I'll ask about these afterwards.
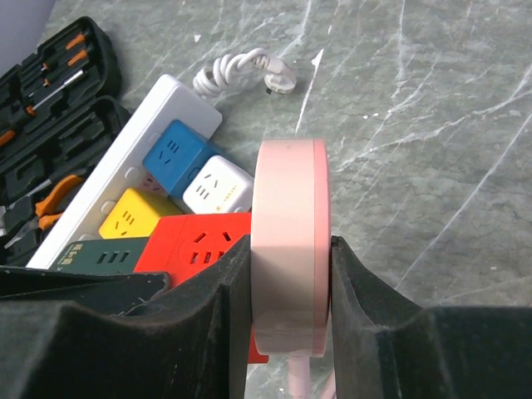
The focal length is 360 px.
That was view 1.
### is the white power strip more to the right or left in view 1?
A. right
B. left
B. left

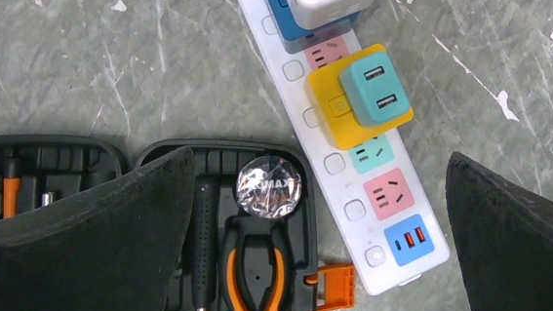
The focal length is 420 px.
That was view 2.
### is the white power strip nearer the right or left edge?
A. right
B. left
A. right

